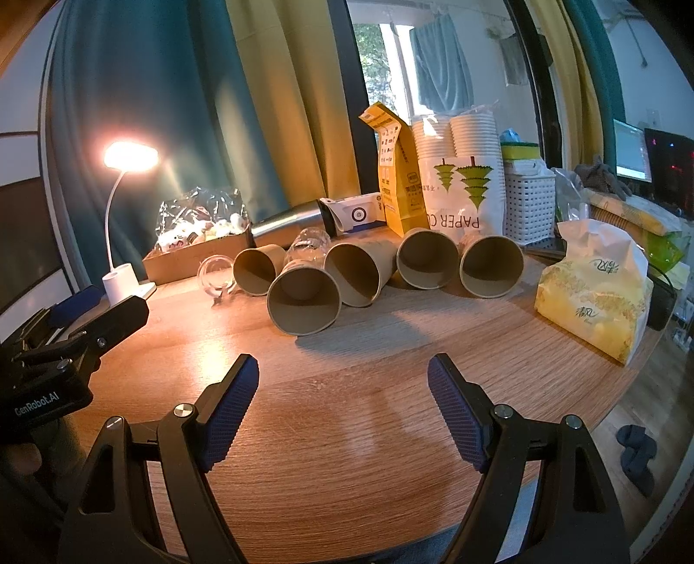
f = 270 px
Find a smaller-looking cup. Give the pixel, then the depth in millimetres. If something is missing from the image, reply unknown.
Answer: x=256, y=269, 415 millimeters
